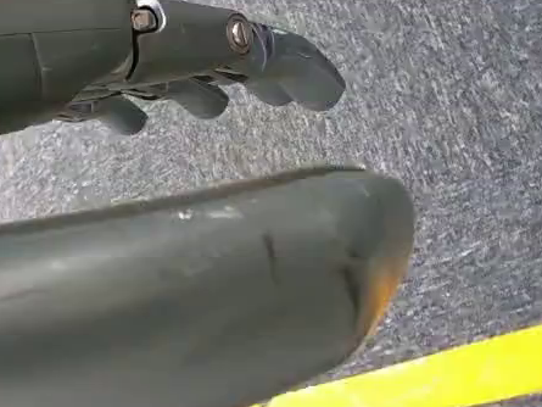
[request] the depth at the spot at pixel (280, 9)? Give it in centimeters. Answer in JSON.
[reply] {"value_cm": 84.0}
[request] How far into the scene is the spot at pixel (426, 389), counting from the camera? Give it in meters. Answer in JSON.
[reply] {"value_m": 0.587}
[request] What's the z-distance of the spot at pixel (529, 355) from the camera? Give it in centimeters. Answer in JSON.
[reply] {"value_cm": 54.9}
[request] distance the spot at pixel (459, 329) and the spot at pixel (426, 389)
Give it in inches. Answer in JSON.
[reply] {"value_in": 2.9}
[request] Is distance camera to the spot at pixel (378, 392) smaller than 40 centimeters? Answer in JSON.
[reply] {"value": false}
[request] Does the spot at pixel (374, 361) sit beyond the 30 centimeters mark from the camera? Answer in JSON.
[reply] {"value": true}
